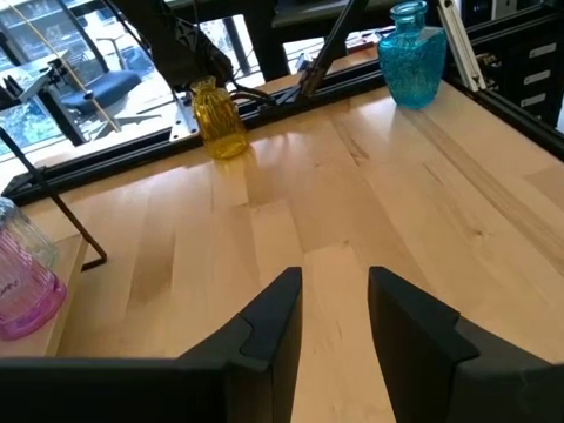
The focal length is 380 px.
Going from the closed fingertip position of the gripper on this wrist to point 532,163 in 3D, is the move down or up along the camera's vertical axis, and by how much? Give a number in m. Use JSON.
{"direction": "up", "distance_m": 0.070}

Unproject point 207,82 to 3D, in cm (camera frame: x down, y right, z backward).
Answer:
(-17.4, -10.0, -52.1)

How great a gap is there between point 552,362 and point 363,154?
0.988ft

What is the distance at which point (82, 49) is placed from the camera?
2757mm

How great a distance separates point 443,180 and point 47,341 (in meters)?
0.40

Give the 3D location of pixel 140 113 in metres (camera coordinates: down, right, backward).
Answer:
(-0.657, -0.946, -2.591)

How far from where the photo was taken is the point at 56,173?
660 millimetres

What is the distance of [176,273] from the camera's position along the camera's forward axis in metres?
0.41

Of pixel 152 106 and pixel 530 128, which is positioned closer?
pixel 530 128

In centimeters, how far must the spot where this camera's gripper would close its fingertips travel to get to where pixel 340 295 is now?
22.8

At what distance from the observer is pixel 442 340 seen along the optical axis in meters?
0.06

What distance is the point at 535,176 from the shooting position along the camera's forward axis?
368 millimetres

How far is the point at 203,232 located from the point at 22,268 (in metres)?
0.18

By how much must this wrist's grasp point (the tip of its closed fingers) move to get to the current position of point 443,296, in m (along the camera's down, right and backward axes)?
(0.048, 0.115, -0.190)

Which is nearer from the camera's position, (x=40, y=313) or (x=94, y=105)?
(x=40, y=313)

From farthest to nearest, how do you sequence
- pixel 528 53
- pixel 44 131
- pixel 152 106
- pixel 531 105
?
1. pixel 44 131
2. pixel 152 106
3. pixel 531 105
4. pixel 528 53

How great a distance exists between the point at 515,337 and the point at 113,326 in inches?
13.73

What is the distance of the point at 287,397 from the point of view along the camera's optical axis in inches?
2.92

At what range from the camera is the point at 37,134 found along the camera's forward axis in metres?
3.01

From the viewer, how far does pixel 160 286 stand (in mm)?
399

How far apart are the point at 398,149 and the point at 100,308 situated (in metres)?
0.38

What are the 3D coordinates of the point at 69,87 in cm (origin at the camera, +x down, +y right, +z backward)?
(-69.0, -117.9, -216.3)

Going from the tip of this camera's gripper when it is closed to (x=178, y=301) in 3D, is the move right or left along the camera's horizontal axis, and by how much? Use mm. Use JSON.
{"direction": "left", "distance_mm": 116}

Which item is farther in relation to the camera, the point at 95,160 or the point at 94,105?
the point at 94,105

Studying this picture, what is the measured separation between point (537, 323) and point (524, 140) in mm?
238

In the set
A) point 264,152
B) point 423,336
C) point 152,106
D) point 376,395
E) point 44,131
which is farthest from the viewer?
point 44,131

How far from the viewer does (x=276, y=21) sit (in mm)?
848
